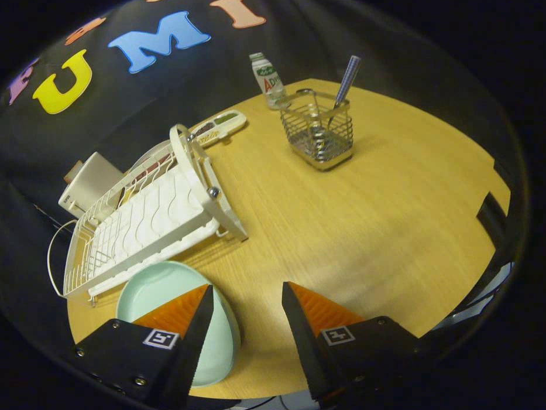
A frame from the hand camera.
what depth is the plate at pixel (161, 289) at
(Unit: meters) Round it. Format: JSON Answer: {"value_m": 0.20}
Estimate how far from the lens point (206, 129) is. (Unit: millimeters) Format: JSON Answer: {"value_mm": 498}
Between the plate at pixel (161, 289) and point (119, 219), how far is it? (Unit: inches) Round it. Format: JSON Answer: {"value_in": 11}
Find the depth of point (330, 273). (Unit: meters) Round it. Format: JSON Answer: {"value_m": 0.17}
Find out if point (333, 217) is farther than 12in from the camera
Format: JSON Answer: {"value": false}
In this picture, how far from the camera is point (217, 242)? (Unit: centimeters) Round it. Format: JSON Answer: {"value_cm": 24}
